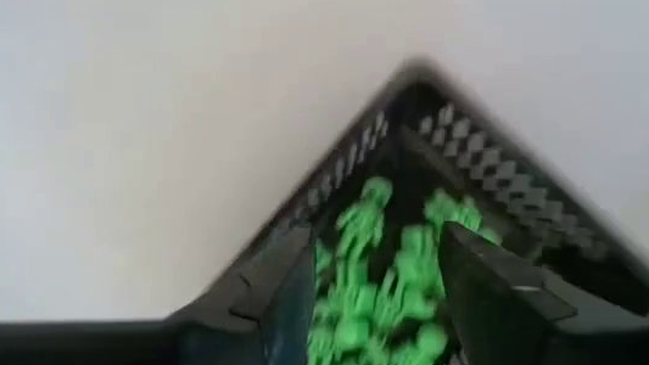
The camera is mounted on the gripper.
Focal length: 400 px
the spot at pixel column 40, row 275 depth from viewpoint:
209 mm
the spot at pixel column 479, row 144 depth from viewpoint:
138 mm
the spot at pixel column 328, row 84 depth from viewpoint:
180 mm
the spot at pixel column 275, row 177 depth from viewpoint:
188 mm
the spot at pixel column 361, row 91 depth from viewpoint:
179 mm
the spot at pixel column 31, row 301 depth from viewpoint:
212 mm
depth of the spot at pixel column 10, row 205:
205 mm
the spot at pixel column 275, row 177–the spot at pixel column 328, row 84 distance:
49 mm
